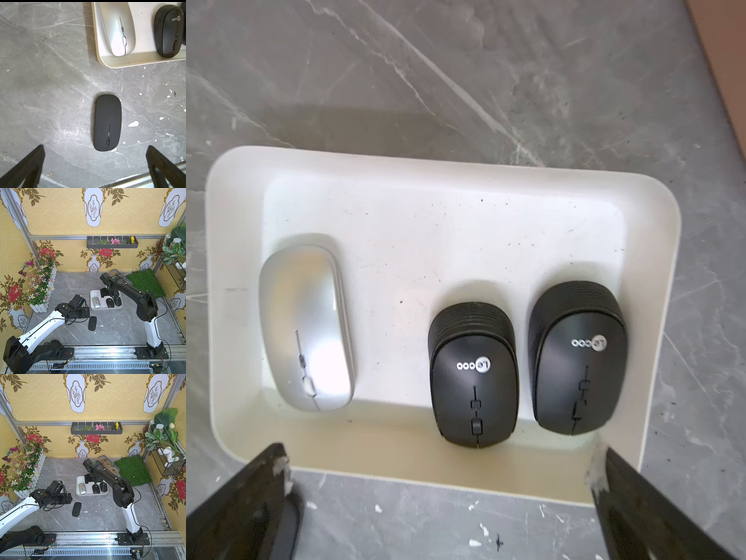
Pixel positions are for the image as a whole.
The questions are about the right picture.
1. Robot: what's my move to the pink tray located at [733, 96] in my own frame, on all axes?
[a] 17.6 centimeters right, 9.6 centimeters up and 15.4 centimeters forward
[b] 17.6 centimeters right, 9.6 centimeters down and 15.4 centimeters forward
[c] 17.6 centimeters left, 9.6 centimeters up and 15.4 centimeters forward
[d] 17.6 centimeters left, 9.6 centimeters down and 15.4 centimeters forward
a
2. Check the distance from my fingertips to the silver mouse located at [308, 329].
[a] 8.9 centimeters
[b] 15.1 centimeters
b
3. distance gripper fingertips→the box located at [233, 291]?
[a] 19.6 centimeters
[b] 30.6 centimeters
a
